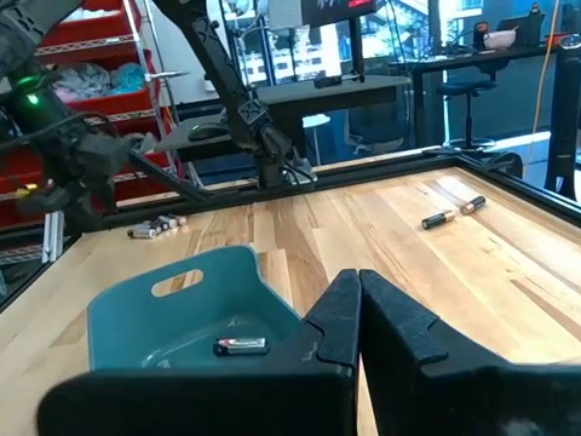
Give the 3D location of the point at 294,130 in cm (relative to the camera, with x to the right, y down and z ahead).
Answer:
(1.5, -26.0, 117.2)

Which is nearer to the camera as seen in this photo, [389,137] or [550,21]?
[550,21]

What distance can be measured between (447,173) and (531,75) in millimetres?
3315

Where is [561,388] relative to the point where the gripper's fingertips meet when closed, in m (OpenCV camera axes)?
(0.004, -0.004, -0.075)

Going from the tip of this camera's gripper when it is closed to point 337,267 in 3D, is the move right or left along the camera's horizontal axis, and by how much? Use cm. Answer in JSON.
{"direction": "right", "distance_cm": 3.8}

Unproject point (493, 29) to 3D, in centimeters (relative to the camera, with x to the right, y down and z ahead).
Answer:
(134.4, -125.0, 248.8)

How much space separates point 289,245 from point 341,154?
3140 mm

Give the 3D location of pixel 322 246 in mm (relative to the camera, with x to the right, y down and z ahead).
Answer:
(45, 38, 533)

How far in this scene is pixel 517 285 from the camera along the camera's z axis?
377 mm

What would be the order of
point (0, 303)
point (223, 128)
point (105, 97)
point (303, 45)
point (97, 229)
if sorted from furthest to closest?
point (303, 45), point (105, 97), point (223, 128), point (97, 229), point (0, 303)

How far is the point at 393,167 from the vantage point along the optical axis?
779mm

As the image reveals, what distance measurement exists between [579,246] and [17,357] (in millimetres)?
612

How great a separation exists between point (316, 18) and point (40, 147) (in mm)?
1155

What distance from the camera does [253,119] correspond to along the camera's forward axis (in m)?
0.70

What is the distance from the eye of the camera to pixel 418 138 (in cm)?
282.0

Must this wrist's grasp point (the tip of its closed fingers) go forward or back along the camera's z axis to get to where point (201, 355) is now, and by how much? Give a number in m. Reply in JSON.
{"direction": "forward", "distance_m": 0.250}

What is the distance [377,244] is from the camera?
0.51 metres

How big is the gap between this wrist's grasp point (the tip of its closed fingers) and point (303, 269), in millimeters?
380

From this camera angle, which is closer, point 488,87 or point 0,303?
point 0,303

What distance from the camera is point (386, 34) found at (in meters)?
3.30

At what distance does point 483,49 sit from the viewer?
2.41 meters

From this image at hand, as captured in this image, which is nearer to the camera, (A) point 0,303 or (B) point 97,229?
(A) point 0,303

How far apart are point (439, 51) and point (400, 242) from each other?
253.0 centimetres

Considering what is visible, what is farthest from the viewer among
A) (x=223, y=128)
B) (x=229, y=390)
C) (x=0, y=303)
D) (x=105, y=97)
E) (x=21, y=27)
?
(x=105, y=97)

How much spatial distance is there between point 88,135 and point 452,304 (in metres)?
0.51

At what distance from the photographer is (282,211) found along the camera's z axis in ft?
2.25

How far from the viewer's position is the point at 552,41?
2227mm
